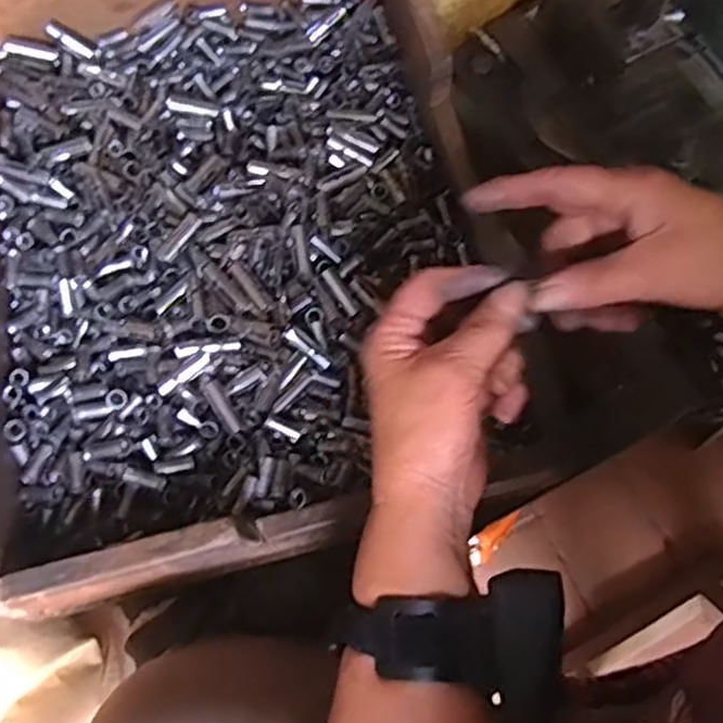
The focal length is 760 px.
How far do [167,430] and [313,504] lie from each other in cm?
10.8

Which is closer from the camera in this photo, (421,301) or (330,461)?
(421,301)

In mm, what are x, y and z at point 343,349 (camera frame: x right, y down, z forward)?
(-13, -9, 527)

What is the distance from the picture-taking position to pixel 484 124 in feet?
1.889

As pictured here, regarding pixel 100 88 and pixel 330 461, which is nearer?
pixel 330 461

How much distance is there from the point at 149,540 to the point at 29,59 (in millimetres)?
390

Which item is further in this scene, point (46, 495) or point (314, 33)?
point (314, 33)

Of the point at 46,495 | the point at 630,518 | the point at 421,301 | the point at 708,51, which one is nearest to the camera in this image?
the point at 421,301

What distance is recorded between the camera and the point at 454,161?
536 millimetres

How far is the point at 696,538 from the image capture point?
85.5 cm

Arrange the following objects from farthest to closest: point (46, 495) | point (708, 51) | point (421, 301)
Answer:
point (708, 51) > point (46, 495) > point (421, 301)

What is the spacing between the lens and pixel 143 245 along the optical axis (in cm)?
53.0

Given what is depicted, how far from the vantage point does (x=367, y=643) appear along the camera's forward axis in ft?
1.140

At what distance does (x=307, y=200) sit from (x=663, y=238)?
253 mm

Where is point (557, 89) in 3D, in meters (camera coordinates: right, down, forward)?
(0.139, -0.194, 0.542)

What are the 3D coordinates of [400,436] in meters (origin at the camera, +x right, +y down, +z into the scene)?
(0.018, 0.036, 0.362)

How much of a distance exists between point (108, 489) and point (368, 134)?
12.46 inches

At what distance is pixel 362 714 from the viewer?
0.334m

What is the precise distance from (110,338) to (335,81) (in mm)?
267

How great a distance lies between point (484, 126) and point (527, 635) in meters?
0.380

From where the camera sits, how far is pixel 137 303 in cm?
51.5

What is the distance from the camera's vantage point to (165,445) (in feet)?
1.566

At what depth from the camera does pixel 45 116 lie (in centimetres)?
56.3
